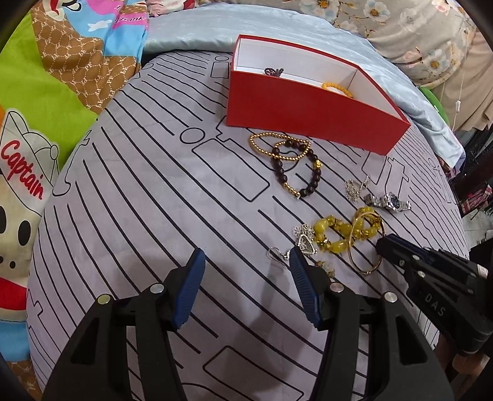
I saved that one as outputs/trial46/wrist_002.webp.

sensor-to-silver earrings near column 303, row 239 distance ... 149mm
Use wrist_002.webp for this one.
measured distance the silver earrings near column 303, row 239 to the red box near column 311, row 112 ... 126mm
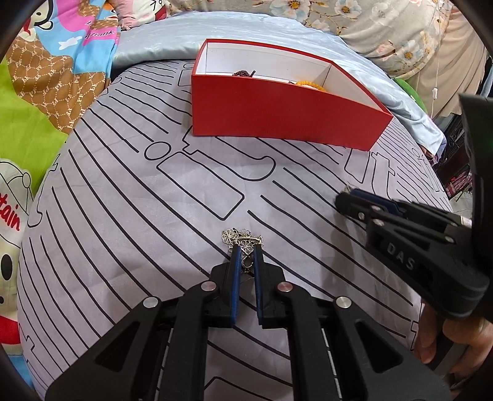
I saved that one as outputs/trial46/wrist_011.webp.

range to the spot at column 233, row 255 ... 106mm
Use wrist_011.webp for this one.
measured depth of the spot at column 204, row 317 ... 65mm
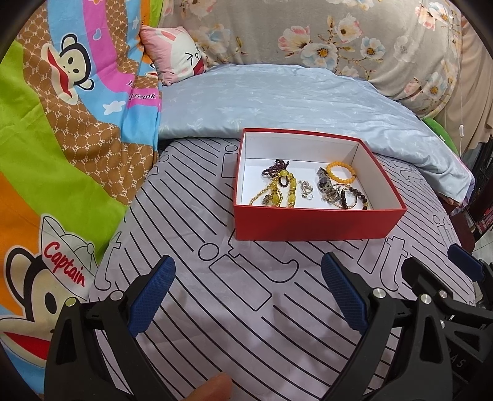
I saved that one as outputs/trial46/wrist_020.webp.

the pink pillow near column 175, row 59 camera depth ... 642mm
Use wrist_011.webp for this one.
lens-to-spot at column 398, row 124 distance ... 322mm
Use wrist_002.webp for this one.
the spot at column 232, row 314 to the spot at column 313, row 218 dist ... 103mm
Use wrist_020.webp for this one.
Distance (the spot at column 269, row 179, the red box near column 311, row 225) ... 134mm
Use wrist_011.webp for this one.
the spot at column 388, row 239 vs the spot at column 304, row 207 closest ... the spot at column 388, row 239
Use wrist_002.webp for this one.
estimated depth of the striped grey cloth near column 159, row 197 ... 147mm
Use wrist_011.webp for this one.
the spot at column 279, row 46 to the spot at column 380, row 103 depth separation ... 54mm
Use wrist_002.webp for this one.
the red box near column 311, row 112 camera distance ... 175mm
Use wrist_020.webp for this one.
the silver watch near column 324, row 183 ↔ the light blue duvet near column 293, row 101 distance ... 338mm
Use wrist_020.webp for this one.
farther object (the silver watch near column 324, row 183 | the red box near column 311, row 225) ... the silver watch
